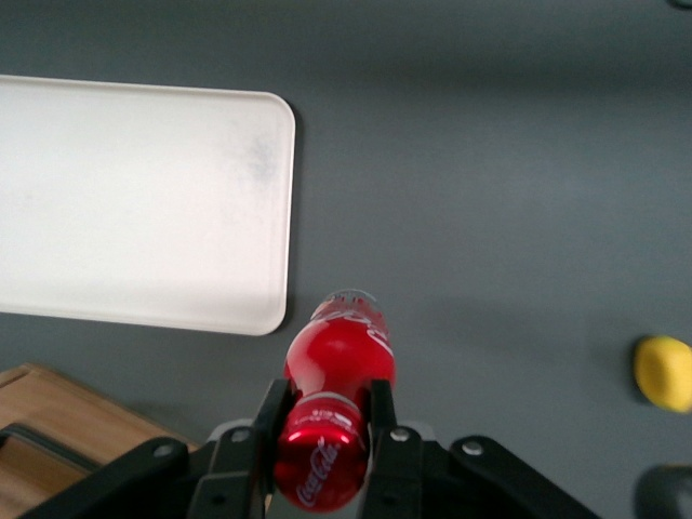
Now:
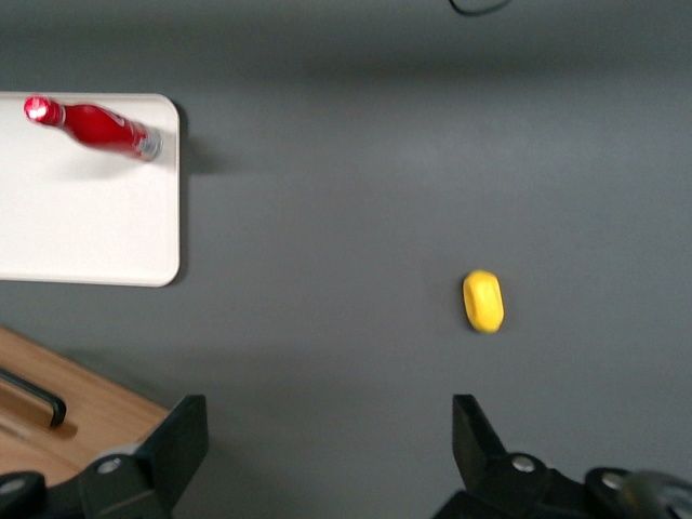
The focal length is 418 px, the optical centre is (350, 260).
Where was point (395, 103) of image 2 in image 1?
[572, 121]
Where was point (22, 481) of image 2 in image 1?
on the gripper
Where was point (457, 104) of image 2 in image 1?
[651, 127]
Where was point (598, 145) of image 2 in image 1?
out of view
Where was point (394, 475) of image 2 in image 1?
out of view
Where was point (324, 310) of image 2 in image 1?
[461, 370]
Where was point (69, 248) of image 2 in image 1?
[143, 280]
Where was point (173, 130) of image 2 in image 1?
[286, 139]
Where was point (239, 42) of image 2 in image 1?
[379, 29]
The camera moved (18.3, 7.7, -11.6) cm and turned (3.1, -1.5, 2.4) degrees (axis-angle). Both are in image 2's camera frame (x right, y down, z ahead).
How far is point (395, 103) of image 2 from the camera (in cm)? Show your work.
Match in image 1: (572, 121)
Lens distortion: small
Corrected for the turn = (572, 121) rotated by (-3.1, 1.5, -2.4) degrees = (577, 135)
Disparity in x = 577 - 395 = 182 px
Pixels from centre = 577 - 350 = 227 px
Depth = (focal length * move right - pixels from centre * move ahead) / disparity = (418 * 18.3 - 227 * (-11.6)) / 182 = (7649.4 - (-2633.2)) / 182 = 10282.6 / 182 = 56.5 cm
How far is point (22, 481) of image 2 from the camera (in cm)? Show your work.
Match in image 1: it moves with the camera, so can't triangulate
Depth ~ 9.2 cm
